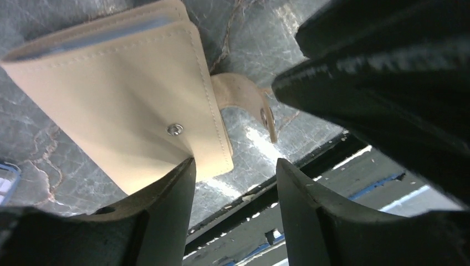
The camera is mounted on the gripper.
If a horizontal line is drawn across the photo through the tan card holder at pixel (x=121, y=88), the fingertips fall below it.
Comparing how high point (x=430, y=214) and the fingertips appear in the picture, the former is lower.
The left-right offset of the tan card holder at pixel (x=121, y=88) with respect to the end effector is 4.9 cm left.
